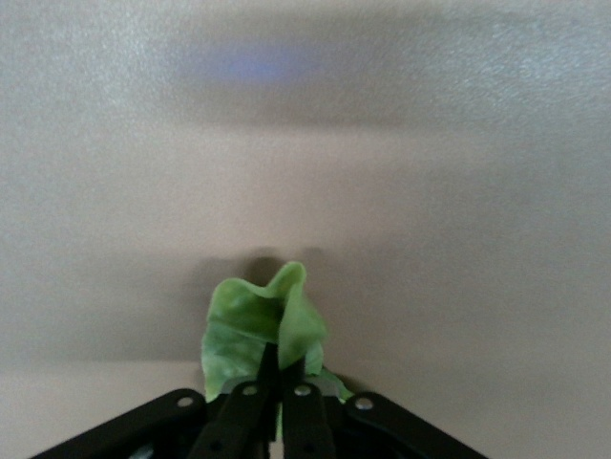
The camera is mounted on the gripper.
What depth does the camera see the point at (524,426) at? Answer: 18.6 cm
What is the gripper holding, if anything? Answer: It is holding a wrinkled green leafy item that looks like lettuce.
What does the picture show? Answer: A black gripper holds a wrinkled green leaf, or something shaped like one, above a plain, pale, slightly shiny surface.
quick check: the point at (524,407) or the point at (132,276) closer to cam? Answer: the point at (132,276)
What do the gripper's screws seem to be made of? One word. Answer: Metal
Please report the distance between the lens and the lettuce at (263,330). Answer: 13.8 cm
